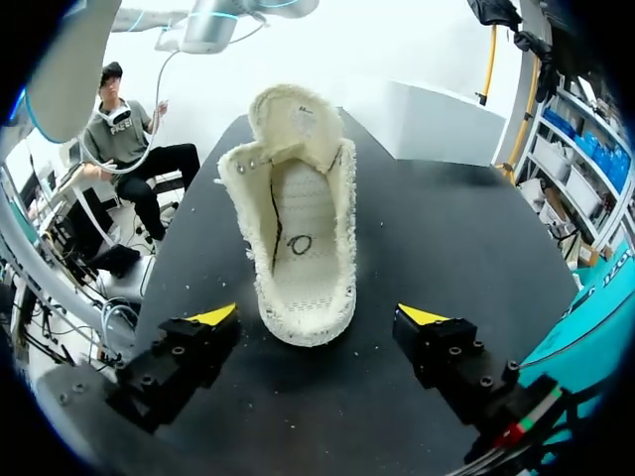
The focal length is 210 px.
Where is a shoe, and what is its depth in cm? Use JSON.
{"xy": [299, 228], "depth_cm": 21.4}
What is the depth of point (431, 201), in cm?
26.4
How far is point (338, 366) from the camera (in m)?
0.134
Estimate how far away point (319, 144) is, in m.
0.179
